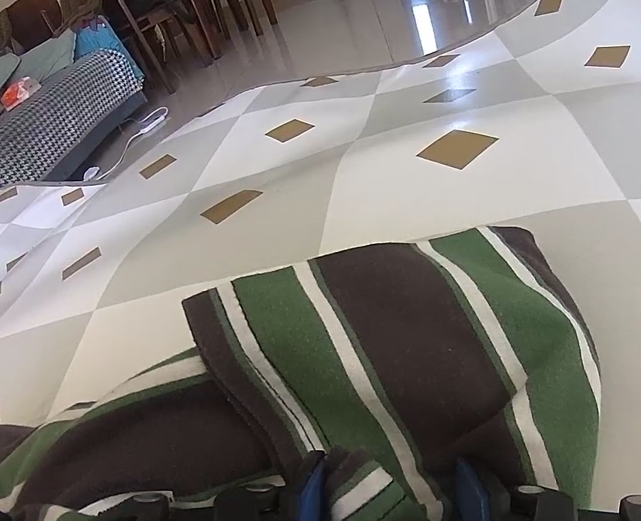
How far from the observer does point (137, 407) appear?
0.148m

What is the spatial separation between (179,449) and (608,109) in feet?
1.173

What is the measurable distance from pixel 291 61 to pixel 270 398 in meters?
2.137

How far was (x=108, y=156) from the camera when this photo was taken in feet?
5.802

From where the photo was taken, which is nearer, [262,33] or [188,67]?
[188,67]

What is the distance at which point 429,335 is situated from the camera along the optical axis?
13.8cm

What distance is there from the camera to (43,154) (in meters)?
1.467

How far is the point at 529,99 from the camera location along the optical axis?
1.275ft

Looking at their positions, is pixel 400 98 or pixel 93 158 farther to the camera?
pixel 93 158

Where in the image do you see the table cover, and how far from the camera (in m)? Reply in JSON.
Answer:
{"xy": [458, 194], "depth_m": 0.291}

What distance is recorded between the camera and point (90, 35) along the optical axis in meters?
1.911

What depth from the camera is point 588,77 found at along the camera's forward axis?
41.8 centimetres

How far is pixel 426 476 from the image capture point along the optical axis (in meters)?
0.122

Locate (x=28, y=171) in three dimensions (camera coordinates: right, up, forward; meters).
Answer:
(-0.912, 0.308, 1.383)

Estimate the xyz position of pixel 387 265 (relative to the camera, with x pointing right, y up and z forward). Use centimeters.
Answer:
(2.0, -0.2, 15.4)

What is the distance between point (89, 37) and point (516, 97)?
2092 millimetres

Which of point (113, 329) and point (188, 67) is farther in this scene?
point (188, 67)
